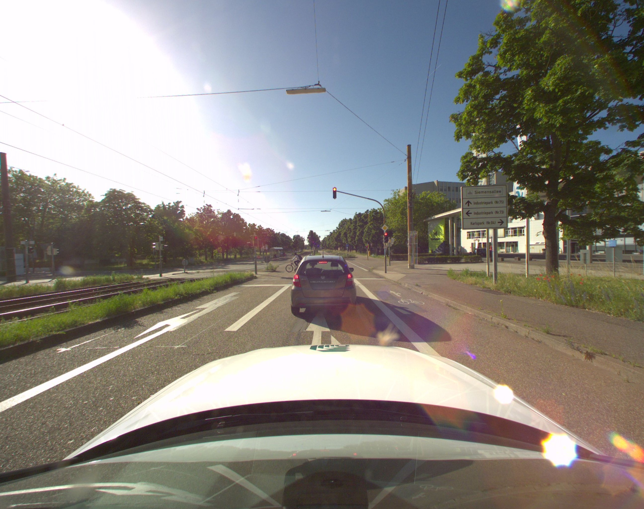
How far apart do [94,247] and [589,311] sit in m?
51.1

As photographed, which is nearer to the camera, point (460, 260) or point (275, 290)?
point (275, 290)

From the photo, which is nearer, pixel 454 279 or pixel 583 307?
pixel 583 307

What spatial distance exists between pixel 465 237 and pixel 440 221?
3706 cm

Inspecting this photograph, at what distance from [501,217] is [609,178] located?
131 inches

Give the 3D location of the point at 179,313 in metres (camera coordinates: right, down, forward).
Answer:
(-3.95, 1.58, 6.45)

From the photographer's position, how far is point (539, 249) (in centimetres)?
5697

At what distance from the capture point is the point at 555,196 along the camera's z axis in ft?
33.9

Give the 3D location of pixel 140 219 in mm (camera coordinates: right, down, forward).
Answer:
(-30303, -5463, 39332)

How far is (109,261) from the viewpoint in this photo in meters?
49.2

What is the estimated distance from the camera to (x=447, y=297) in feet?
25.3

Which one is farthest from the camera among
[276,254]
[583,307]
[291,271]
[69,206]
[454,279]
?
[276,254]

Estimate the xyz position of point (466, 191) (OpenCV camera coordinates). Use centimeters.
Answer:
(588, -252, 1009)

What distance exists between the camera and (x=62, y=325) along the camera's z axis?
473cm

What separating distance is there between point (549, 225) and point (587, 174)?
2.28 m

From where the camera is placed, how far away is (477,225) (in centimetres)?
1011

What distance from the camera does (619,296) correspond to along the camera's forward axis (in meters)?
5.56

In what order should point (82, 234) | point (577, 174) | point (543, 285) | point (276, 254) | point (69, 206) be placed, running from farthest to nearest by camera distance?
point (276, 254), point (69, 206), point (82, 234), point (577, 174), point (543, 285)

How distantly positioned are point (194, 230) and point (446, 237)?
163 ft

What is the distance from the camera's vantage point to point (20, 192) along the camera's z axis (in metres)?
39.6

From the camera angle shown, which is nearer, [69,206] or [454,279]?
[454,279]

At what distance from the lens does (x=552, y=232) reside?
1064 centimetres

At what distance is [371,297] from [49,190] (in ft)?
198
